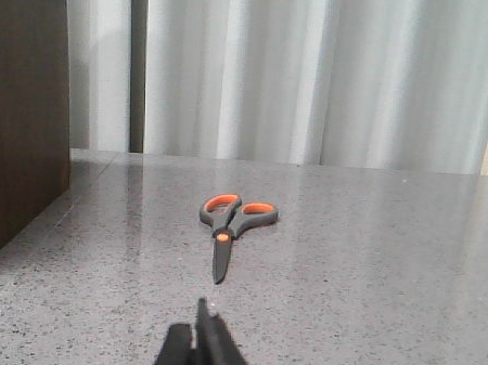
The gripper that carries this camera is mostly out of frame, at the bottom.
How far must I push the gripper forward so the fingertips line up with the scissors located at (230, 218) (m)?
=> 0.398 m from the fingertips.
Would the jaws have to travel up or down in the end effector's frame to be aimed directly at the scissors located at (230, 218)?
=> Shift down.
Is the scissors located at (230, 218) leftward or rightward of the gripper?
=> Looks like right.
